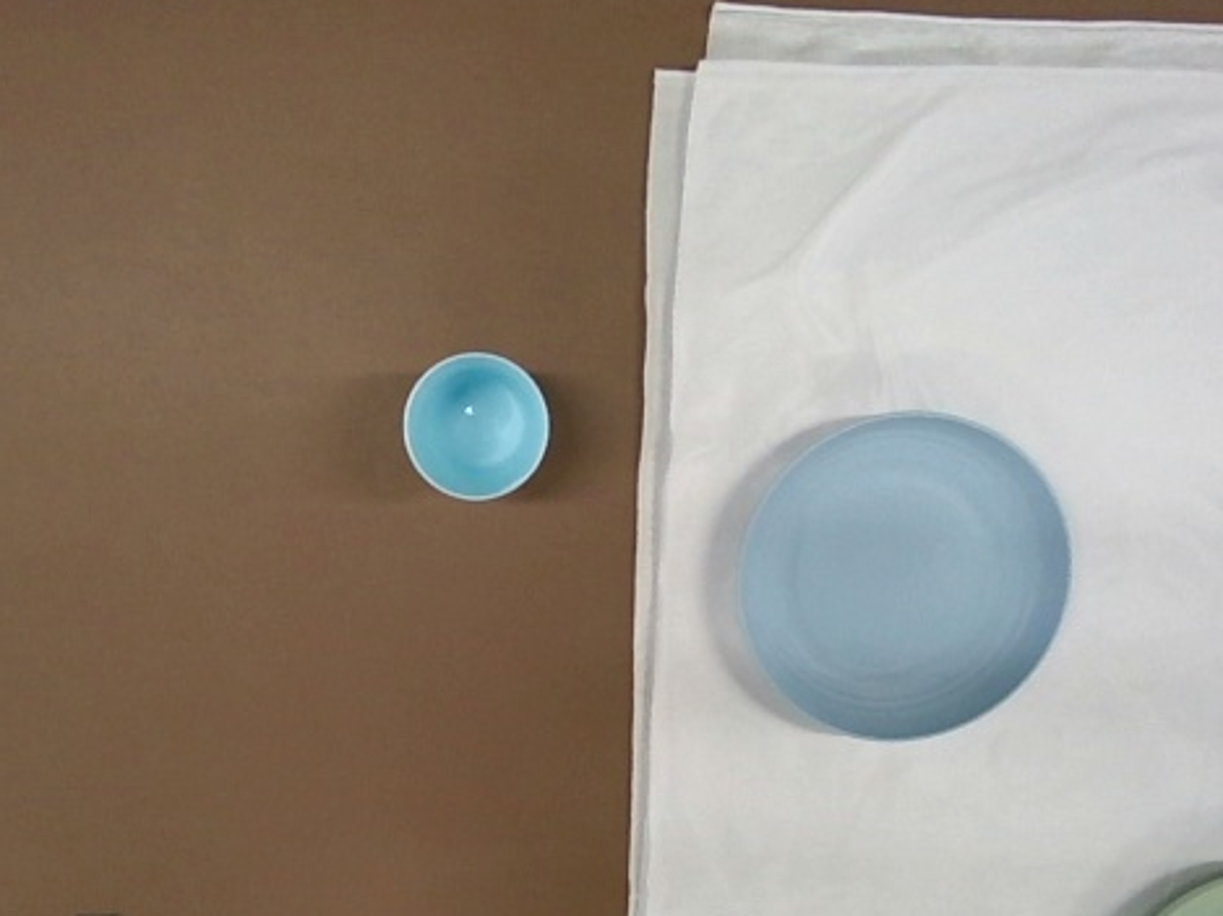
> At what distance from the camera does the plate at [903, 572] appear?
614 mm
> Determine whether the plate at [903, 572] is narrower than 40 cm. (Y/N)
Y
